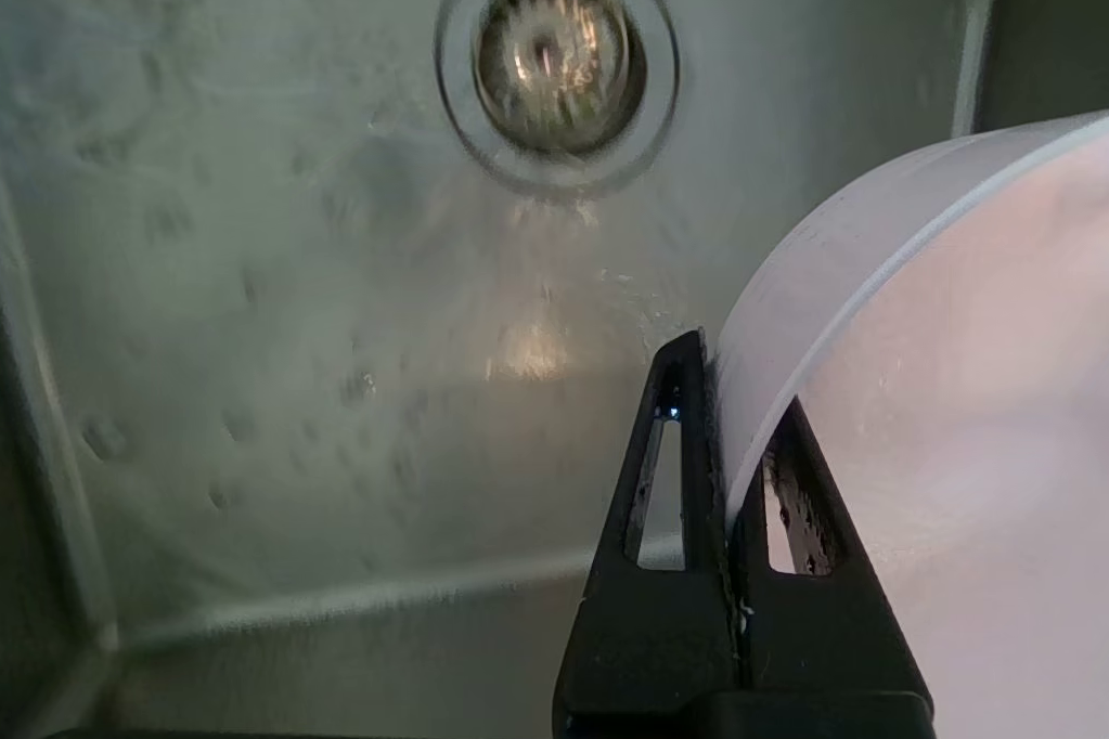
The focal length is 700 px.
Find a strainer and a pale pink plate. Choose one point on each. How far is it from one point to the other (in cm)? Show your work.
Strainer: pixel (557, 72), depth ≈ 33.0 cm
Pale pink plate: pixel (1026, 478), depth ≈ 19.5 cm
Offset across the image ≈ 22.9 cm
Depth offset = 33.0 - 19.5 = 13.5 cm
Distance = sqrt(offset across the image^2 + depth offset^2) = sqrt(22.9^2 + 13.5^2) = 26.6 cm
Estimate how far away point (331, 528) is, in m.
0.36
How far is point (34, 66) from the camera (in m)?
0.27
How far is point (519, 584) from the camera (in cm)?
38.1
